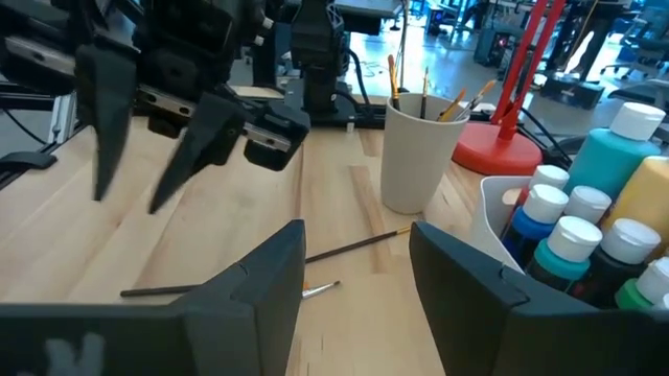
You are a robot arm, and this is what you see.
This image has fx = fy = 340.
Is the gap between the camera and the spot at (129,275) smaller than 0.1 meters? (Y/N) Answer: N.
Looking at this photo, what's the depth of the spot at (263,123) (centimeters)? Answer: Somewhere near 24.2 centimeters.
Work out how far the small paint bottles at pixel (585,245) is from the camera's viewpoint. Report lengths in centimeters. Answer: Roughly 22.7 centimeters.
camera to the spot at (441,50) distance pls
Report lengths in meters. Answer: Roughly 5.303 meters from the viewpoint.
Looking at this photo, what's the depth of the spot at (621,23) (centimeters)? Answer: Roughly 402.7 centimeters from the viewpoint.
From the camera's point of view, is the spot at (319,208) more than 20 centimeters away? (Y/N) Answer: Y.
